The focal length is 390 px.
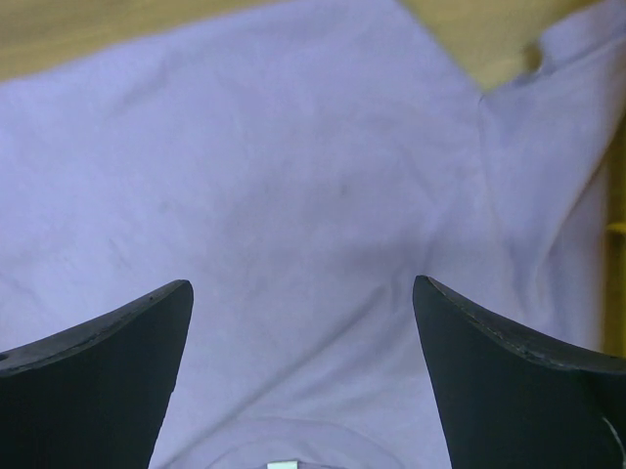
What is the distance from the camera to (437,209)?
0.751 feet

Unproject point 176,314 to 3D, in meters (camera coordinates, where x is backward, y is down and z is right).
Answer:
(-0.131, 0.026, -0.047)

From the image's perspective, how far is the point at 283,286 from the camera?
10.38 inches

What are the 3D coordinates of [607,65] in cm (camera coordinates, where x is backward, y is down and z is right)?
(-19.5, -8.8, 14.9)

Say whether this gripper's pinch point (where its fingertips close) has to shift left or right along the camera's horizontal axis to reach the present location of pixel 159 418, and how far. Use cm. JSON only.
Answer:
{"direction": "left", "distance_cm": 4.3}

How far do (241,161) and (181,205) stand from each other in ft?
0.183

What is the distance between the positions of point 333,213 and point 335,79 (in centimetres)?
8.1

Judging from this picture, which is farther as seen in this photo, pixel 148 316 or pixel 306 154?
pixel 306 154

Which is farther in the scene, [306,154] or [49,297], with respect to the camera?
[49,297]

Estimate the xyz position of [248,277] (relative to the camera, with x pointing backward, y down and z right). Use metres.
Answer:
(-0.269, 0.028, -0.046)

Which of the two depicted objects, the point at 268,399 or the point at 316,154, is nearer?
the point at 316,154

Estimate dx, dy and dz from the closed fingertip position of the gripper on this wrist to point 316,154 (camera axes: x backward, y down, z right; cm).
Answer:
(-9.2, -7.1, 0.6)

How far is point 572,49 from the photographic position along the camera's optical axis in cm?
19.8

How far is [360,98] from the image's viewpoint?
8.99 inches

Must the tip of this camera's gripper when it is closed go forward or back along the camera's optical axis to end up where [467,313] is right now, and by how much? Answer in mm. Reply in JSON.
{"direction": "back", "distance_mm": 47}

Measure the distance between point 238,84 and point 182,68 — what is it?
41mm

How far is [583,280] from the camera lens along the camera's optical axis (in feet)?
0.709

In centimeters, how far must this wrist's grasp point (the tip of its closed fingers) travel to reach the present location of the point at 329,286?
10.8

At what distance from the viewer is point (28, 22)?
27.5 cm

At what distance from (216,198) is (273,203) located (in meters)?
0.041

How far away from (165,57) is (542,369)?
0.897 feet

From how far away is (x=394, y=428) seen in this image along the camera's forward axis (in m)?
0.263

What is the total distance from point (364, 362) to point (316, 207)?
0.108 m

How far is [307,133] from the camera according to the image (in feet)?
0.788

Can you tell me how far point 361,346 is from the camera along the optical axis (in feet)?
0.845

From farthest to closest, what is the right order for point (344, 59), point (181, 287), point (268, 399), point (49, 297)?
point (49, 297), point (268, 399), point (344, 59), point (181, 287)

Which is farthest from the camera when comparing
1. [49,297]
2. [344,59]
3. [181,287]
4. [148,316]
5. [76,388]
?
[49,297]
